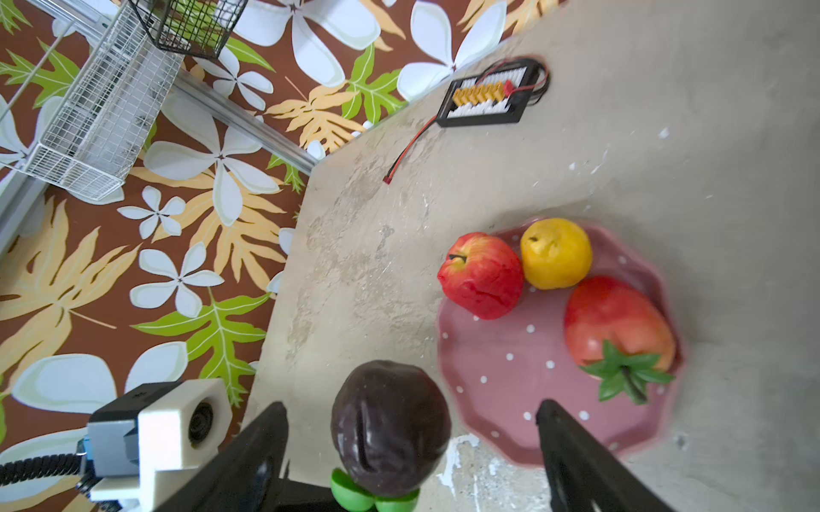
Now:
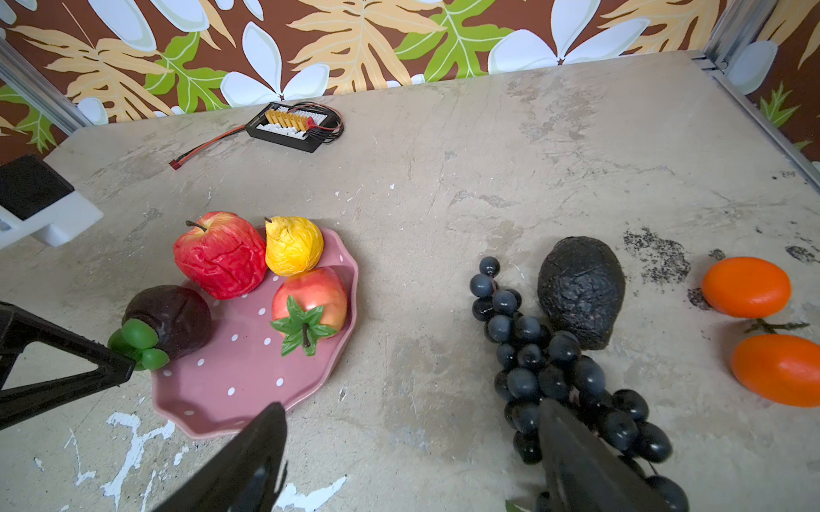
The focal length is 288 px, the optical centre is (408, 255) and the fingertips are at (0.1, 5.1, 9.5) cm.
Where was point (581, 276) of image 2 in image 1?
out of view
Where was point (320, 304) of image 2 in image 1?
[647, 345]
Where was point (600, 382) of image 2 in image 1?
out of view
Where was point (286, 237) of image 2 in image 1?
[555, 253]
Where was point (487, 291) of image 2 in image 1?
out of view
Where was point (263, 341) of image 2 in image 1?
[545, 363]
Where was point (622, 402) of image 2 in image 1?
out of view
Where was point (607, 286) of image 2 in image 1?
out of view
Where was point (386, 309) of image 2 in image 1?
[720, 325]
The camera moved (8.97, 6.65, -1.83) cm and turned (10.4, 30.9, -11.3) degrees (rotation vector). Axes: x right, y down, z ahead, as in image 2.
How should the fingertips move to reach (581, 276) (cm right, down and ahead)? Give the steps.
Same point in image 1: out of view, so can't triangulate
Depth by eye ≈ 20.3 cm
Right of the camera = (x - centre x) · depth / focal length = (581 - 408) · 20.3 / 288 = 12.2 cm
Down from the camera = (y - centre y) · depth / focal length = (276 - 255) · 20.3 / 288 = 1.5 cm
From the fingertips = (right, down, depth) - fingertips = (12.2, 1.5, 20.3) - (0.1, 5.1, 9.5) = (12.1, -3.6, 10.8) cm
Is that point where the fingertips would close? no
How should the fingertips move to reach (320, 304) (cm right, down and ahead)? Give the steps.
Same point in image 1: (647, 345)
Lens distortion: small
Without the rotation = (647, 345) rotated by (-10.4, -30.9, 11.3) degrees = (440, 405)
Parallax in x = 440 - 320 = 120 px
Pixels from centre = 440 - 408 = 32 px
Depth = (focal length · move right - pixels from centre · move ahead) / parallax = (288 · 8.97 - 32 · (-1.83)) / 120 = (2583.36 - (-58.56)) / 120 = 2641.92 / 120 = 22.0 cm
Right of the camera ≈ -6.7 cm
Down from the camera ≈ 3.5 cm
From the fingertips = (right, down, depth) - fingertips = (-6.7, 3.5, 22.0) - (0.1, 5.1, 9.5) = (-6.8, -1.6, 12.5) cm
Is that point where the fingertips would close? no
